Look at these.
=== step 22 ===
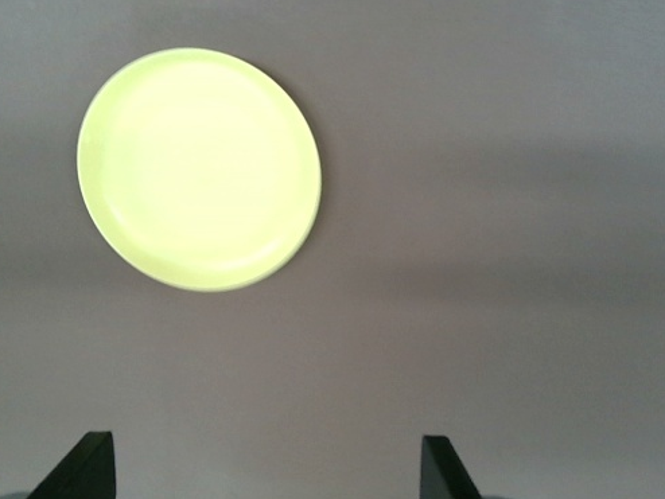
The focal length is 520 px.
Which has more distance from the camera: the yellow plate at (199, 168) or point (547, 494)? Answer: point (547, 494)
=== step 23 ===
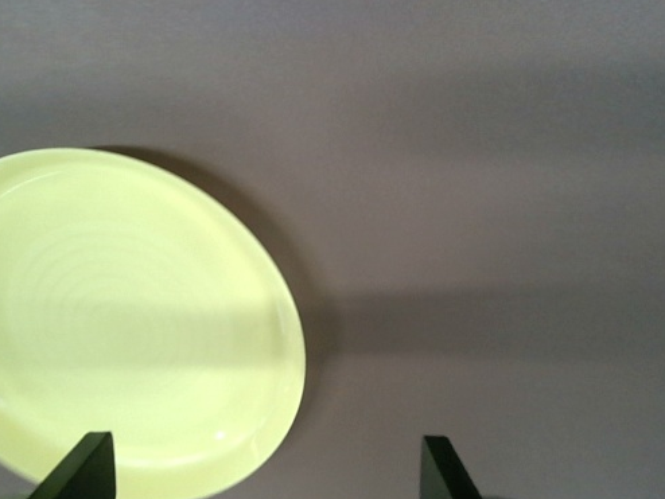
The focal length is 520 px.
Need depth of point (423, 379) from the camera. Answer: 9.6 in
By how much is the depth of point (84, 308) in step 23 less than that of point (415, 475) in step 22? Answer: 10.7 in
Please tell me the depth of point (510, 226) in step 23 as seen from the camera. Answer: 8.5 in
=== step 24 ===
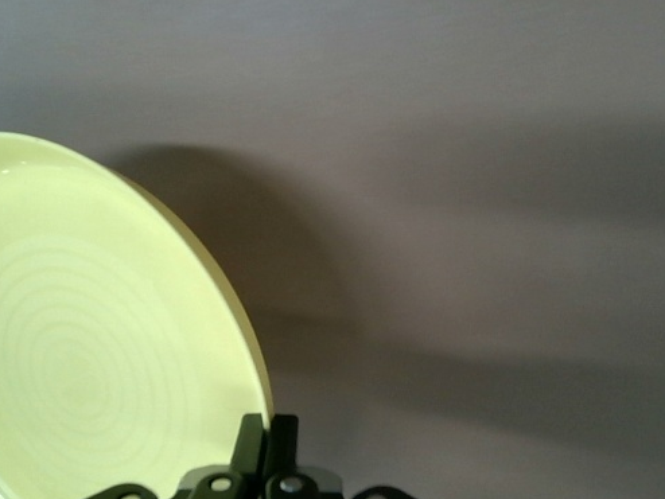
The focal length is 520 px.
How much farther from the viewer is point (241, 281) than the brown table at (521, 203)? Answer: 1.6 in
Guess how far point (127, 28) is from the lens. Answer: 7.8 in
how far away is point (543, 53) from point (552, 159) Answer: 1.3 in
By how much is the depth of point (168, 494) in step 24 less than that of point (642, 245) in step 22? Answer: 9.3 in
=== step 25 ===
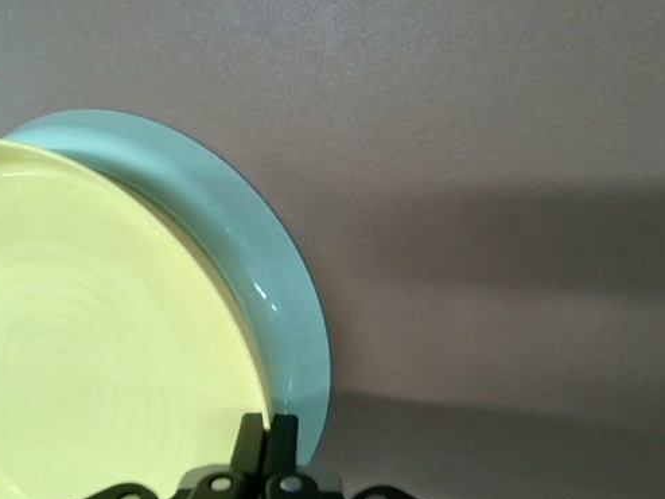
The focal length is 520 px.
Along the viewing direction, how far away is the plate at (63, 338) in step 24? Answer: 7.6 in
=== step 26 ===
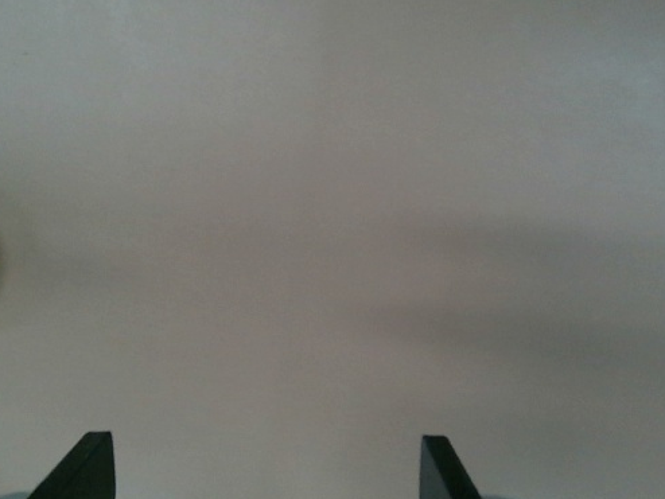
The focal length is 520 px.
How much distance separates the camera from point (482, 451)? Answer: 23.2 in
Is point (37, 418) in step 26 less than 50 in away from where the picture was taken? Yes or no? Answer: yes
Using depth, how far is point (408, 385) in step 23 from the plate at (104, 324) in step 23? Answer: 5.7 in
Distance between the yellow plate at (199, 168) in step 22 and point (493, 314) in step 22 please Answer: 10.7 in
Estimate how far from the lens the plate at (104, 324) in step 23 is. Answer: 9.4 in
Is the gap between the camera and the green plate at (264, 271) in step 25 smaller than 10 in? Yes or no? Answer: yes
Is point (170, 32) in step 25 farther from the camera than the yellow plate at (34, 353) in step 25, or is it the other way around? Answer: the yellow plate at (34, 353) in step 25
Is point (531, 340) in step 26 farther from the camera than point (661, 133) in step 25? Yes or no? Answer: yes
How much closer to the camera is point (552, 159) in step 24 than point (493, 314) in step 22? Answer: 10.8 in
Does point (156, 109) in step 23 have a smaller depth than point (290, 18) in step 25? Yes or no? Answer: no
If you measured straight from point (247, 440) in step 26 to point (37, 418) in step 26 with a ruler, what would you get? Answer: 9.8 in
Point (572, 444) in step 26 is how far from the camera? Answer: 23.1 in
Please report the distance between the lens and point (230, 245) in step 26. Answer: 20.9 in
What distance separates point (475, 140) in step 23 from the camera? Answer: 8.0 in
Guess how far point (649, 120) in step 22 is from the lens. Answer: 15.5 in
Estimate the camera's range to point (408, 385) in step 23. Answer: 9.7 in
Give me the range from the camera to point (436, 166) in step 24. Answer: 7.3 in
